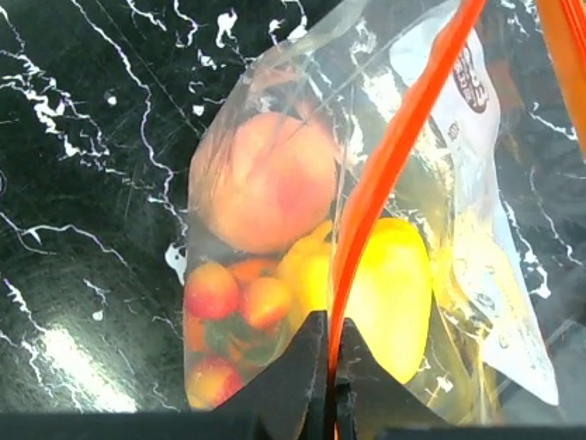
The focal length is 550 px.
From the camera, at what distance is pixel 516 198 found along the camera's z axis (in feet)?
1.30

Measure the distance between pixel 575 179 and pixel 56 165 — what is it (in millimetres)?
362

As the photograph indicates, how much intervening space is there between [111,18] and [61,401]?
0.23 metres

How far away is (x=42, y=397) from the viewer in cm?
32.6

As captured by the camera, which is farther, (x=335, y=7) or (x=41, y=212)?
(x=335, y=7)

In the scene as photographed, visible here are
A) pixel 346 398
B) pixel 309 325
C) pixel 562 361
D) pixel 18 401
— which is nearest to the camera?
pixel 346 398

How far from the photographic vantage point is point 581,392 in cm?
40.9

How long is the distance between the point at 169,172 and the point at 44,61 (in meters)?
0.09

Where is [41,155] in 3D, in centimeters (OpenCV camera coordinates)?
(-14.1, -3.6, 32.4)

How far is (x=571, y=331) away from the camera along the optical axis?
1.336 ft

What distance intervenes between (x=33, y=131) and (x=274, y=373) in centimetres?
27.9

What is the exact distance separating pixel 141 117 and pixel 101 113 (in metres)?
0.02

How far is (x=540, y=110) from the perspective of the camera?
0.40m

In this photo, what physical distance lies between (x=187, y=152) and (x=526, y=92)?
0.820 ft

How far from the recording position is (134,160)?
335mm

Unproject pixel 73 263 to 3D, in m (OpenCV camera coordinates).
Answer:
(-0.127, 0.026, 0.329)

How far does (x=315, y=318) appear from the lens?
0.438 feet

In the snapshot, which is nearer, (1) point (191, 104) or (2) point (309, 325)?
(2) point (309, 325)

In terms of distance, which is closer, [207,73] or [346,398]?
[346,398]

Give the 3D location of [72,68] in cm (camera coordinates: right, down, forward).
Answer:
(-12.4, -8.6, 32.7)

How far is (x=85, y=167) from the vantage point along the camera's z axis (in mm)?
330

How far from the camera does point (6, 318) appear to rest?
32.1cm

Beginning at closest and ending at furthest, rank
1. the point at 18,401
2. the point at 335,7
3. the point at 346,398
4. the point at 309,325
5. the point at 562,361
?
the point at 346,398, the point at 309,325, the point at 18,401, the point at 335,7, the point at 562,361
